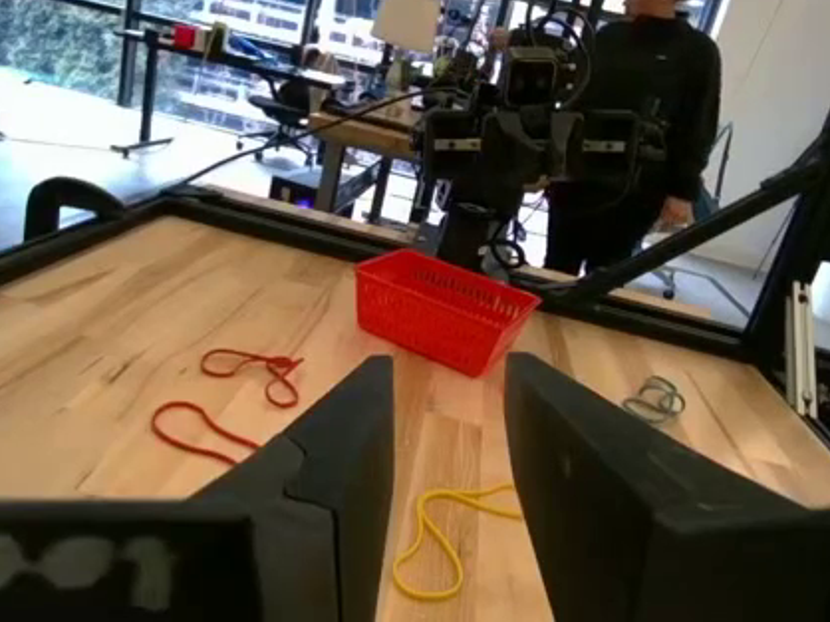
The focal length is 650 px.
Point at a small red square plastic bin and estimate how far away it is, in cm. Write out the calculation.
Position in the image: (453, 314)
Edges: (356, 280), (512, 339)
Span in pixels = √((512 - 356)² + (339 - 280)²) = 167 px
Real span ≈ 14.8 cm
Depth = focal length · real span / span in pixels = 650 · 14.8 / 167 = 57.6 cm
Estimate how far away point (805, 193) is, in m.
0.689
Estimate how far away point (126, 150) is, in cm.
389.9
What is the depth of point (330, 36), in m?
3.759
